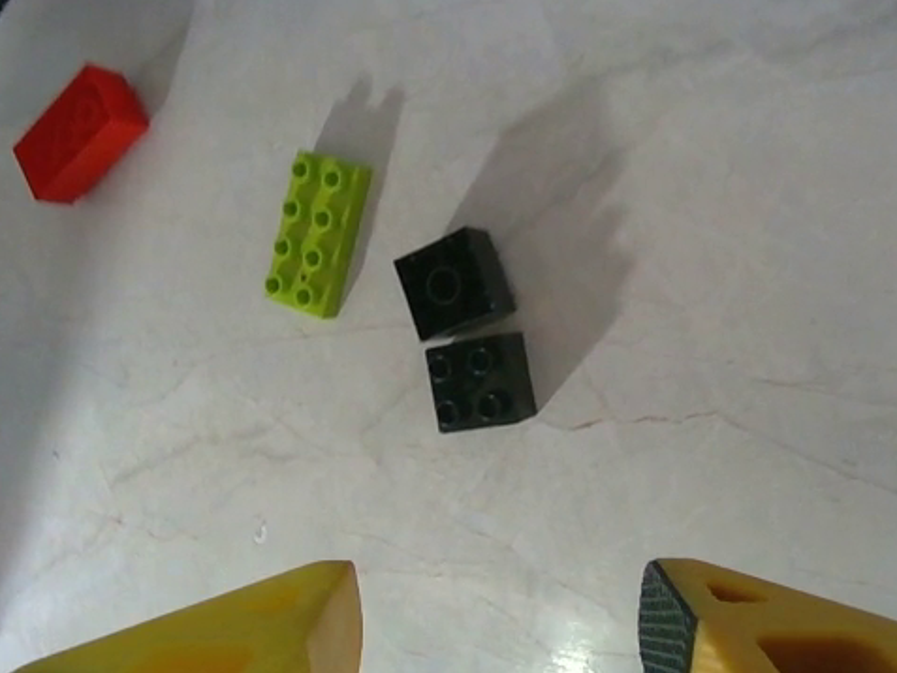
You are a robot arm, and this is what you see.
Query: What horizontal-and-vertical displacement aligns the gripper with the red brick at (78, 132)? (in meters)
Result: left: 0.192, then up: 0.002
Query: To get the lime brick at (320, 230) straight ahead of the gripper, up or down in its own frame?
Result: down
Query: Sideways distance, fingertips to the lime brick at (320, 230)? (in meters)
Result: left: 0.069
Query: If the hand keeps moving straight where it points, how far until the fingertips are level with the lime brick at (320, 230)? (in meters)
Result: 0.209
